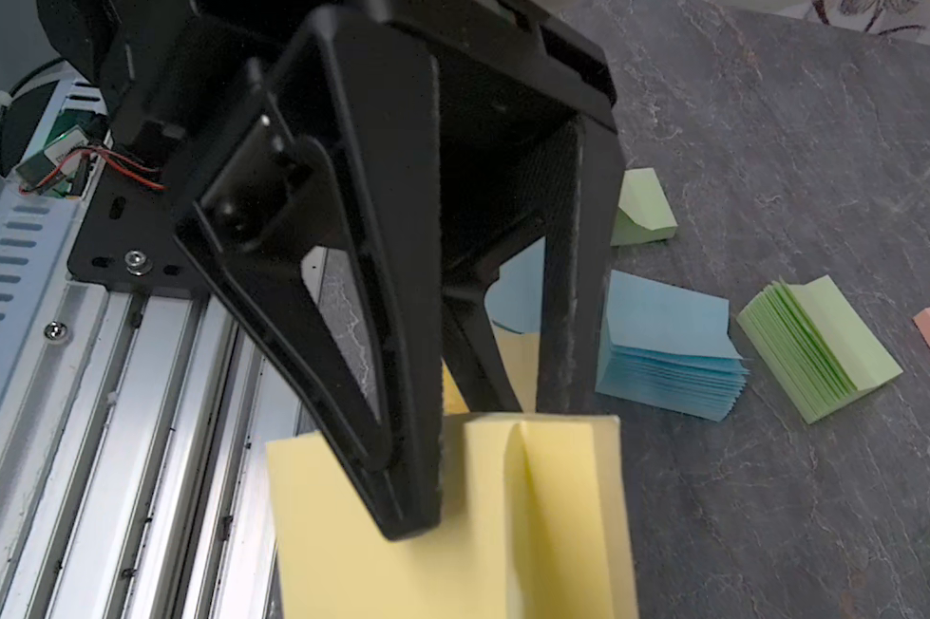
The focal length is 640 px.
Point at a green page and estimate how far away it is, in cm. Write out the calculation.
Pixel: (644, 212)
Edges: (644, 169), (644, 242)
Span in the image = 242 - 169 = 73 px
Physical span: about 5.1 cm
Depth = focal length * physical span / span in the image = 640 * 5.1 / 73 = 44.7 cm
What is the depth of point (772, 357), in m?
0.398
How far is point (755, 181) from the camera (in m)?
0.484
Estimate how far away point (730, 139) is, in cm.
50.1
